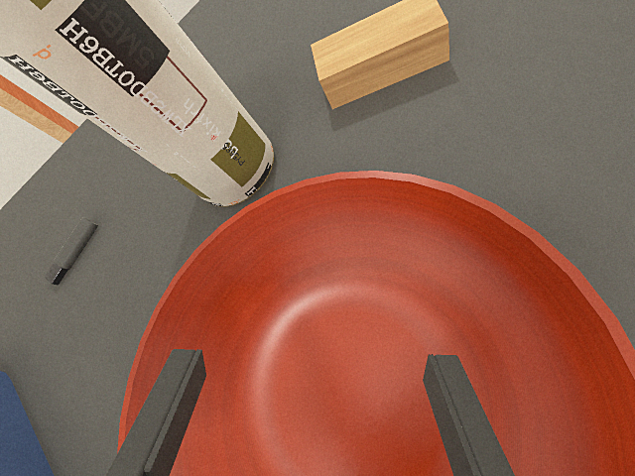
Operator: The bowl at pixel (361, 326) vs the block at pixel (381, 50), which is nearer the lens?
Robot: bowl
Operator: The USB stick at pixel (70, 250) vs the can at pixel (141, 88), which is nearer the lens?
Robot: can
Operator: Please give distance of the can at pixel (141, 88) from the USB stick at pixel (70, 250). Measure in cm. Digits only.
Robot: 15.9
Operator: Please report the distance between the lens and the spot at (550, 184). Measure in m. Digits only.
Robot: 0.139
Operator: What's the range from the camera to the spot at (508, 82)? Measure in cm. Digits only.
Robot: 16.3
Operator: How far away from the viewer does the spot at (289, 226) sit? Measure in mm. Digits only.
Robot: 147
